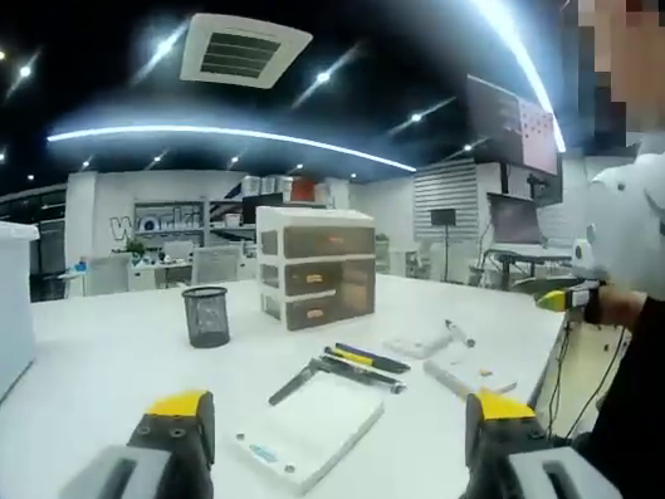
estimated depth of the surface at [263, 355] = 394 mm
depth reading for the surface at [307, 136] = 4227 mm
the surface at [456, 342] vs the surface at [537, 150] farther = the surface at [537, 150]
distance camera to the surface at [219, 192] = 5190 mm
farther one between the surface at [527, 301] and the surface at [516, 98] = the surface at [516, 98]
Euclidean the surface at [537, 150]–the surface at [527, 301] = 731 mm
